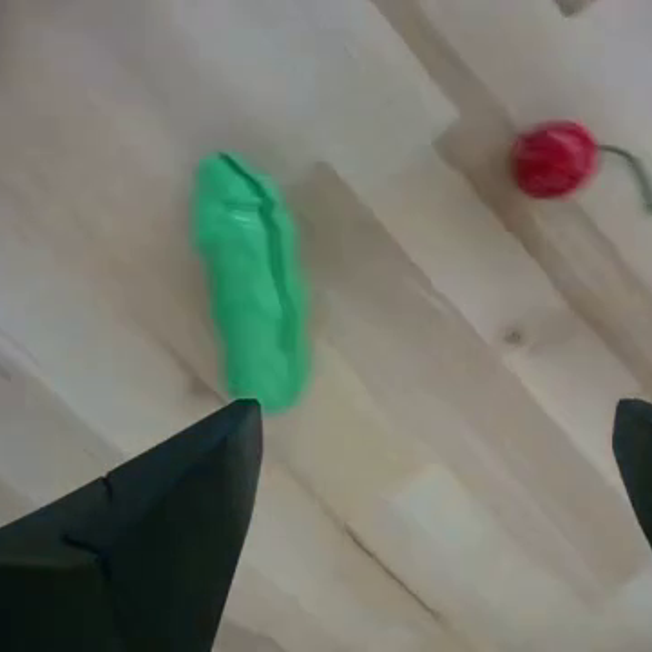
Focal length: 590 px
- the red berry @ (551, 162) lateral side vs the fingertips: right
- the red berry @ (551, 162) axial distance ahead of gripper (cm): 10.0
